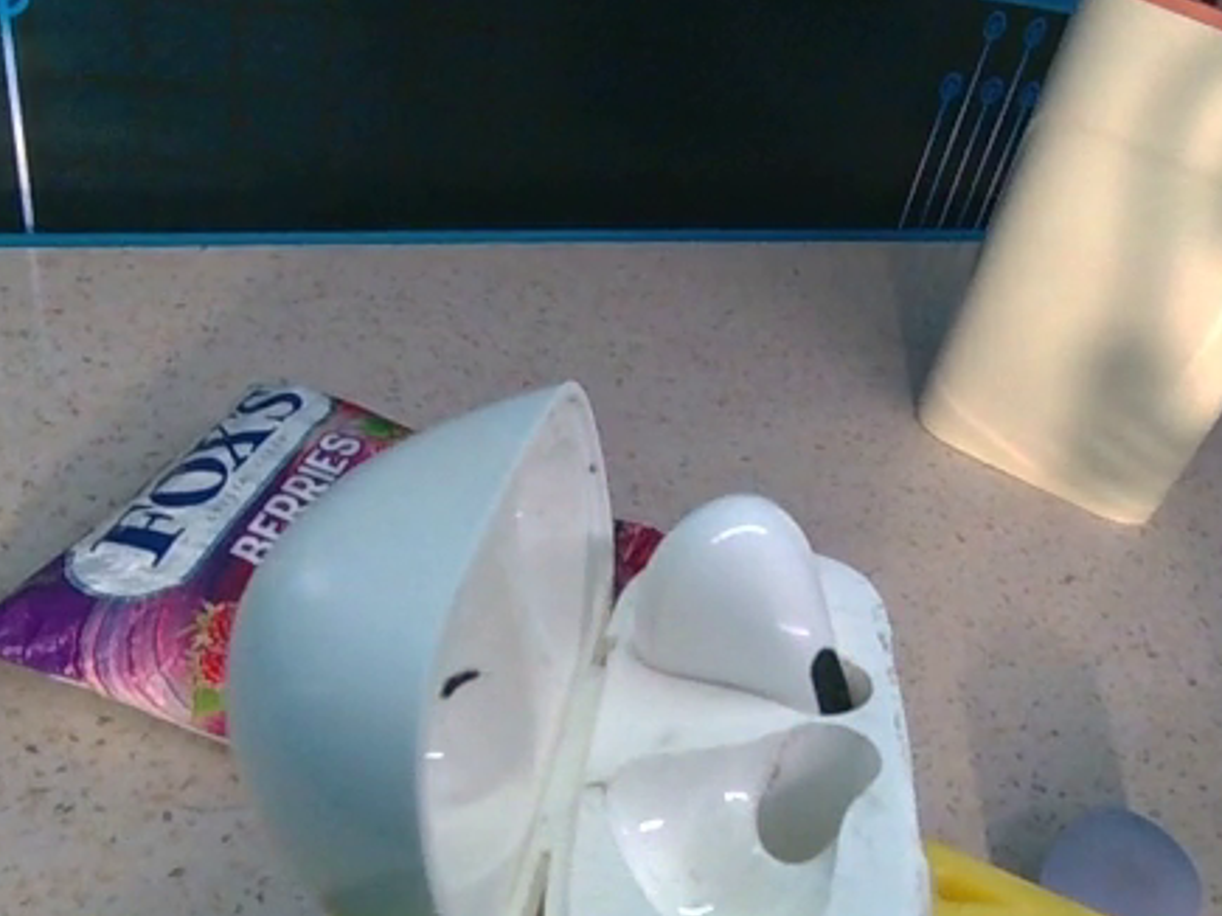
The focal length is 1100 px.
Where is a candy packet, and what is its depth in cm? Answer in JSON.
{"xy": [220, 538], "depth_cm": 28.5}
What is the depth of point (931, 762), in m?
0.343
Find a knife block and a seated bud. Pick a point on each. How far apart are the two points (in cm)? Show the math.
Knife block: at (1167, 257), depth ≈ 41.8 cm
Seated bud: at (743, 597), depth ≈ 7.2 cm
Difference across the image ≈ 19.7 cm
Depth difference = 41.8 − 7.2 = 34.6 cm
Straight-line distance = √(difference across the image² + depth difference²) = √(19.7² + 34.6²) = 39.8 cm
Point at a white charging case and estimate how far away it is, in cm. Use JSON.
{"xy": [720, 889], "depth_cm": 5.8}
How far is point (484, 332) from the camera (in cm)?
47.2
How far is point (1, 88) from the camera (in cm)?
42.4
